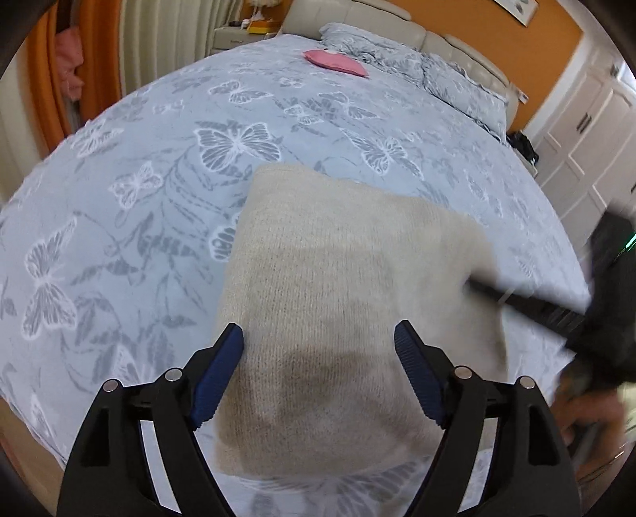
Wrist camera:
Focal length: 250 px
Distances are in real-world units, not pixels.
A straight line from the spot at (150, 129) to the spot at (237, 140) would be 14.8 centimetres long.
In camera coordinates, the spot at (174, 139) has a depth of 26.4 centimetres.
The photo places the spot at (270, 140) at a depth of 31.4 centimetres.
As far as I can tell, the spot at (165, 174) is 23.0 centimetres from the camera.
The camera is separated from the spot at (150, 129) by 26.5 centimetres.
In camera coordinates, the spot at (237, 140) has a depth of 29.5 centimetres.
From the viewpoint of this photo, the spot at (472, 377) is 6.3 centimetres away.
